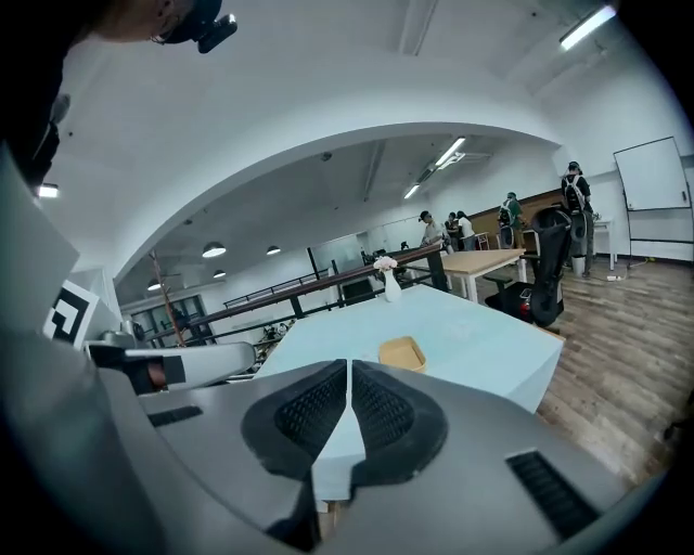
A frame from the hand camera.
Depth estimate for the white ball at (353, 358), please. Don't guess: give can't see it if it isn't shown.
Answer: can't see it
